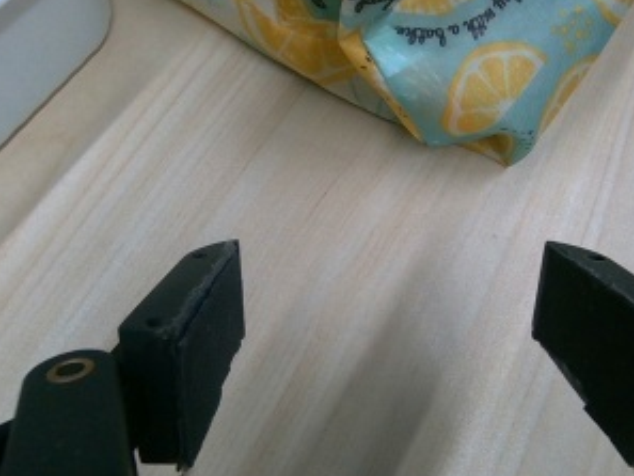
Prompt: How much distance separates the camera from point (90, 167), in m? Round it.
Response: 0.14

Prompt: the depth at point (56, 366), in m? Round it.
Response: 0.07

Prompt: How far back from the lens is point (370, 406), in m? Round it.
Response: 0.13

